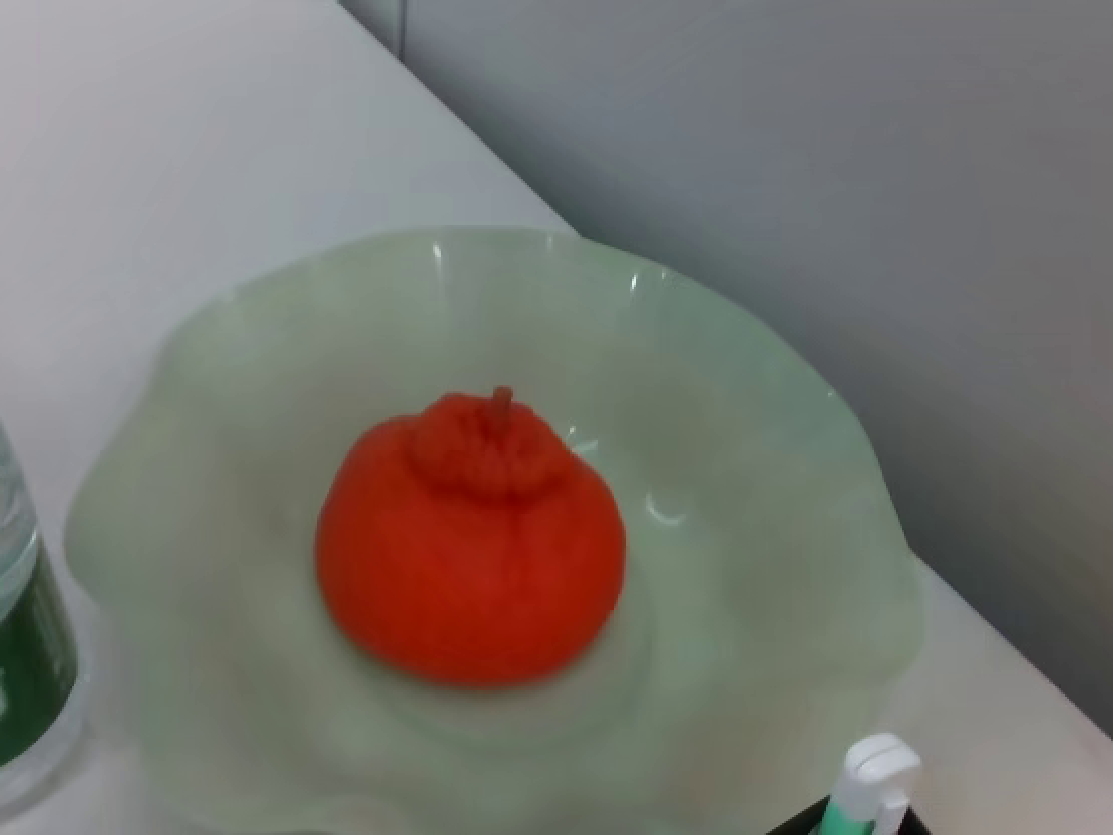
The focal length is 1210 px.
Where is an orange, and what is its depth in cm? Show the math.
Pixel: (472, 542)
Edges: (359, 442), (574, 657)
Size in the image = sqrt((574 - 359)**2 + (657 - 442)**2) = 304 px
Actual size ~ 8.4 cm
Distance from the camera = focal length * actual size / size in the image = 1210 * 8.4 / 304 = 33.4 cm
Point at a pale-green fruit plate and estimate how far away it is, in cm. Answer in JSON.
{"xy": [775, 462], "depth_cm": 37.3}
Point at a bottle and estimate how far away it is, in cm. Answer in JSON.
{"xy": [3, 641], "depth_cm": 25.3}
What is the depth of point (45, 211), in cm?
42.3
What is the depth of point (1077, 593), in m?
0.420
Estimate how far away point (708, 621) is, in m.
0.371
